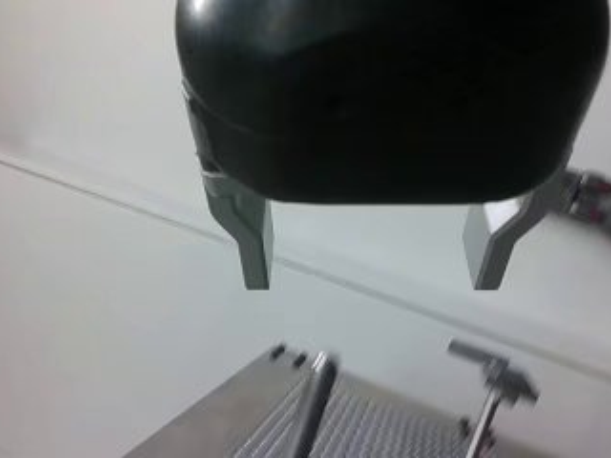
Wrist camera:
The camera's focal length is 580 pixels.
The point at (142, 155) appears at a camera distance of 1.58 m.
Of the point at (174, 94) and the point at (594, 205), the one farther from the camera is the point at (174, 94).
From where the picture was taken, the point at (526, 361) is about 1.10 m away.
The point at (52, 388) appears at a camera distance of 1.39 m.
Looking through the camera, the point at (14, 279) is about 1.40 m away.
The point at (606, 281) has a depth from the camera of 1.30 m.
